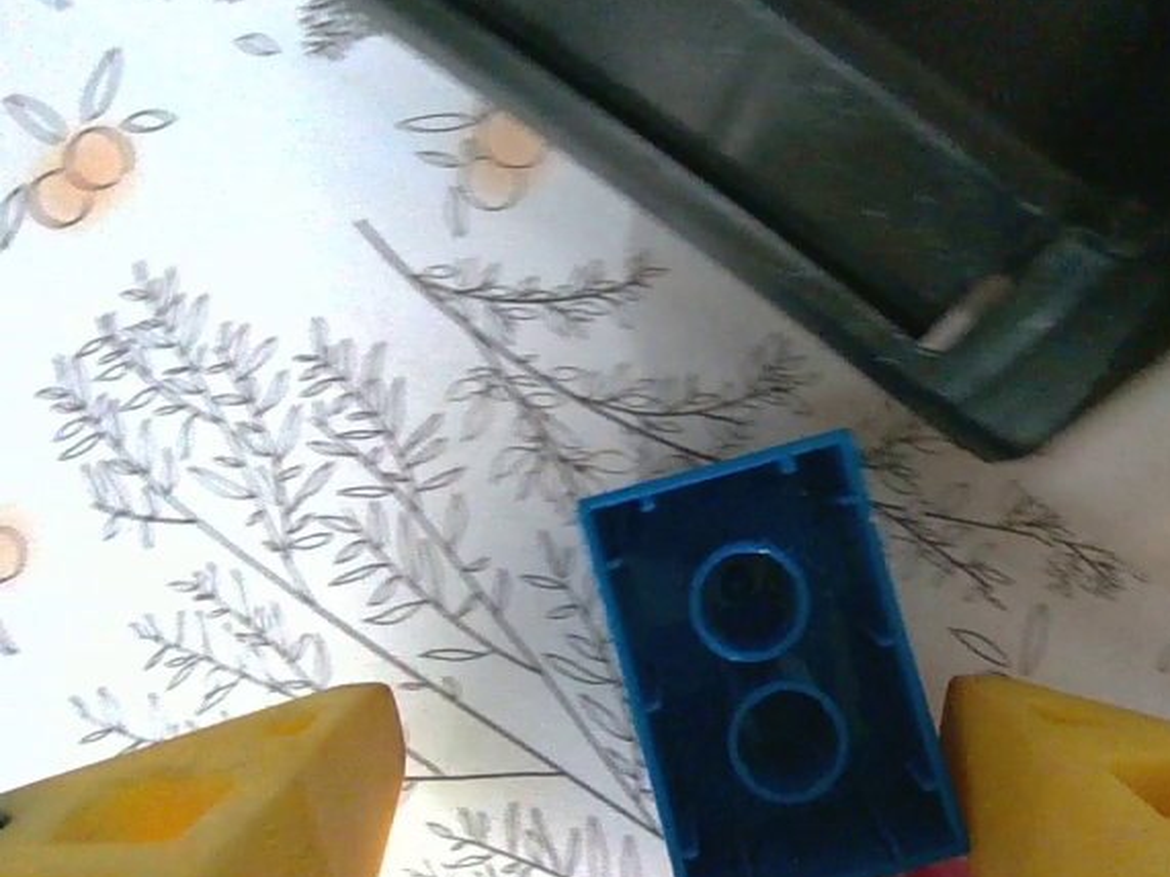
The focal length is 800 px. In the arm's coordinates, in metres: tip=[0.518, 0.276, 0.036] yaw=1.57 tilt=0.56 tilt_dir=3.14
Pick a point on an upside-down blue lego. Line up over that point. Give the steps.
Upside-down blue lego: pixel (769, 691)
Spot straight below the gripper: (671, 718)
Gap right in the picture ≈ 0.011 m
Gap up in the picture ≈ 0.004 m
Picture right, in the arm's axes = (cos(yaw), sin(yaw)) = (cos(1.57), sin(1.57)) = (0.001, 1.000)
Picture up, in the arm's axes = (-sin(yaw), cos(yaw)) = (-1.000, 0.001)
Move = gap right × picture right + gap up × picture up = 0.011 × (0.001, 1.000) + 0.004 × (-1.000, 0.001) = (-0.004, 0.011) m
Target = tip + move = (0.518, 0.276) + (-0.004, 0.011) = (0.514, 0.287) m
Distance to move = √((-0.004)² + 0.011²) = 0.012 m
Lined up already (within 0.02 m)? 0.012 < 0.02, so yes
